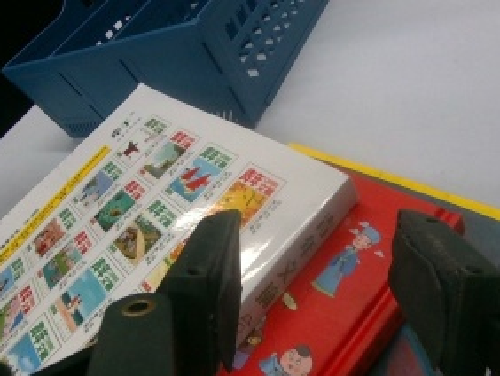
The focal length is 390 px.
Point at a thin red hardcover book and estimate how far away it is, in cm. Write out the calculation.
Position in the image: (323, 332)
Opposite edges: (283, 293), (378, 356)
Size in the image = √((378 - 283)² + (356 - 293)²) = 114 px
Physical size ≈ 4.1 cm
Depth = focal length · physical size / size in the image = 390 · 4.1 / 114 = 14.0 cm
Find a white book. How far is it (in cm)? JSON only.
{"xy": [169, 164], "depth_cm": 20.7}
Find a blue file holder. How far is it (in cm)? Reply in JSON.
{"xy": [210, 48], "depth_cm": 25.1}
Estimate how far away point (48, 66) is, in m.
0.33
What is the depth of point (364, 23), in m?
0.33
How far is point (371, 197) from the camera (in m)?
0.16
